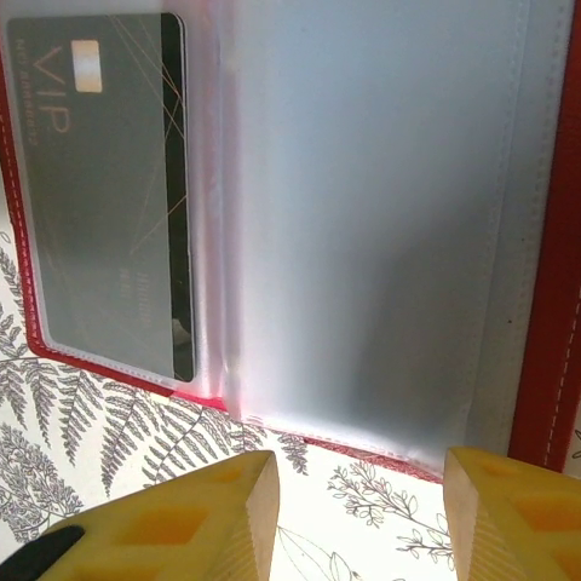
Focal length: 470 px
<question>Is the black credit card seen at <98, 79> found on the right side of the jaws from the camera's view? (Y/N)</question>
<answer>N</answer>
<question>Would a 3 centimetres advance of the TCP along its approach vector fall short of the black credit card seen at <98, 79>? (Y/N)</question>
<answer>Y</answer>
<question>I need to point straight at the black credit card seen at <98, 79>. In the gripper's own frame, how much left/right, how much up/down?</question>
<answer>left 6.0 centimetres and up 7.0 centimetres</answer>
